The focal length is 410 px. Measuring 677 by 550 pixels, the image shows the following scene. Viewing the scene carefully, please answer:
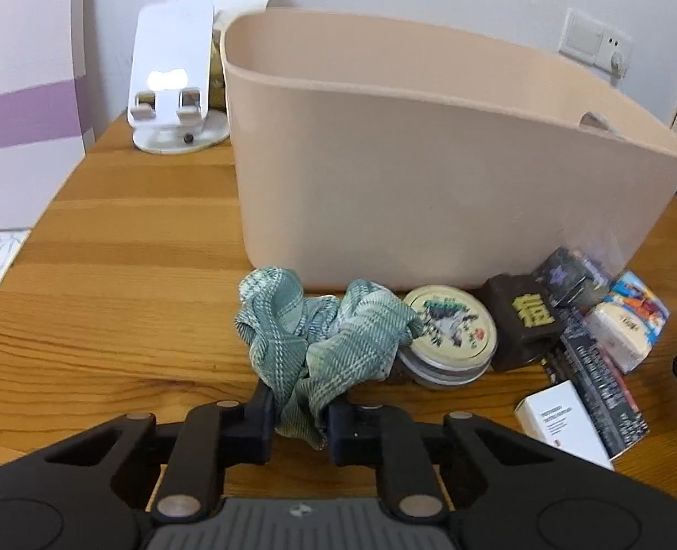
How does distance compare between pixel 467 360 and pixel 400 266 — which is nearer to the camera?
pixel 467 360

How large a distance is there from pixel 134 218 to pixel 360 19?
0.719ft

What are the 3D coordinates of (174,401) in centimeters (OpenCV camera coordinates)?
(-7.1, 5.5, 16.5)

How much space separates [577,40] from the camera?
55.5 cm

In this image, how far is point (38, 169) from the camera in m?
0.509

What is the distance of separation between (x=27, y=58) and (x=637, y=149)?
0.658 metres

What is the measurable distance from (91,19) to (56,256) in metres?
0.463

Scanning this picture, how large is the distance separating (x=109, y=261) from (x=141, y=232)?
3.0cm

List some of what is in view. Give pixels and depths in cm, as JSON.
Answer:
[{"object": "beige plastic bin", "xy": [439, 165], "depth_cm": 15.1}, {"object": "phone stand", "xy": [176, 87], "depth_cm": 27.6}, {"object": "green plaid scrunchie", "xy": [323, 341], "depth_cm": 13.4}, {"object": "white box", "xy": [563, 424], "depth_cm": 16.6}, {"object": "wooden table", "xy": [135, 281], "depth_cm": 21.1}, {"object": "round tin", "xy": [447, 333], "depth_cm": 18.6}]

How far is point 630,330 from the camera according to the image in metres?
0.205

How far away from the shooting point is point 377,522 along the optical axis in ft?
0.184

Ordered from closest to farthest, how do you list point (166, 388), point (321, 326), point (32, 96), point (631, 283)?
point (321, 326) < point (166, 388) < point (631, 283) < point (32, 96)

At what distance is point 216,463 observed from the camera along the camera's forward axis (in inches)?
2.90

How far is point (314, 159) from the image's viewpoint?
146 millimetres

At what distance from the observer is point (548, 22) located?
53.9 cm

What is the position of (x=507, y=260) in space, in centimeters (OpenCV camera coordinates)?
(8.8, -0.8, 20.4)

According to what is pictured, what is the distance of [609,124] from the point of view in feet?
0.885

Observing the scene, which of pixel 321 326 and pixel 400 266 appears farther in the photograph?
pixel 400 266
